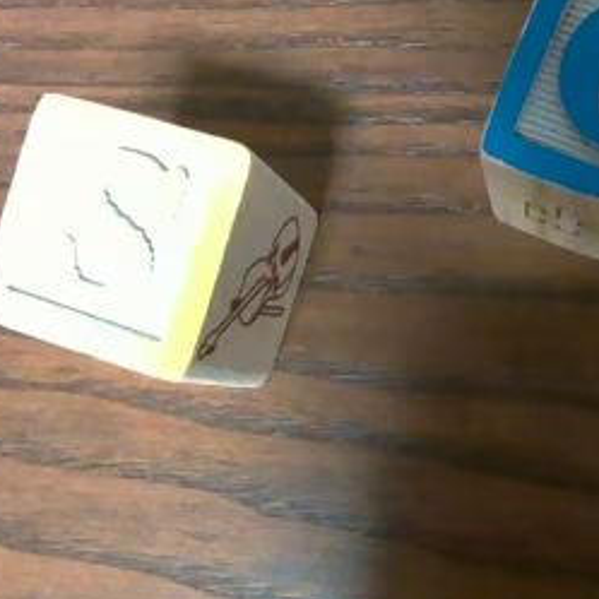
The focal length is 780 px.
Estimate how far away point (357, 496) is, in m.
0.121
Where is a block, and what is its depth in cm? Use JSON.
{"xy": [155, 227], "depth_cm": 9.5}
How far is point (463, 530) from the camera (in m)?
0.118
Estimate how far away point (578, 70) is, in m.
0.087
